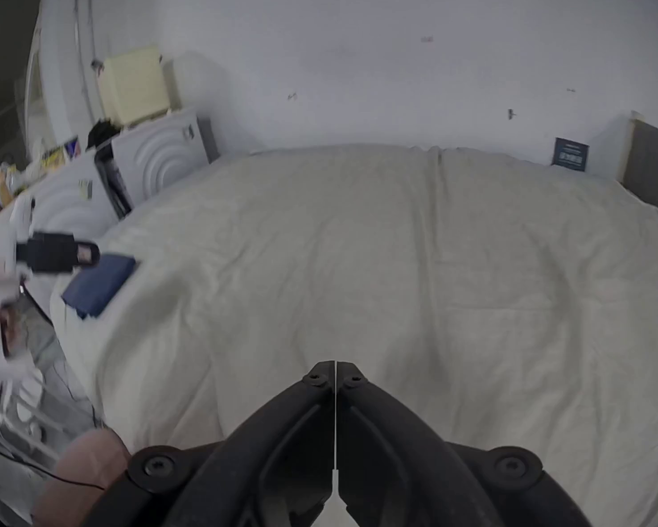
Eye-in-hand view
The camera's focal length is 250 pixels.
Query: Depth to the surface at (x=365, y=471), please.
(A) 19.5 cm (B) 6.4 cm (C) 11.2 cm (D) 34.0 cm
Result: B
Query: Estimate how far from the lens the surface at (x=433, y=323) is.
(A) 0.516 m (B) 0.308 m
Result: B
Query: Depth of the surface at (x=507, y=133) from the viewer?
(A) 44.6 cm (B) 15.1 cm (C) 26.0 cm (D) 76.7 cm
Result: D
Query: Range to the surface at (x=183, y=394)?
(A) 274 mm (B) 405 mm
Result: A
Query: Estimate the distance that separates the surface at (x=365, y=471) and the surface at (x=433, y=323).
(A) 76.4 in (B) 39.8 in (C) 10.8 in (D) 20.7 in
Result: C
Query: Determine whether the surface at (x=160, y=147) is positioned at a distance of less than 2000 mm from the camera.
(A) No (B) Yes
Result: B
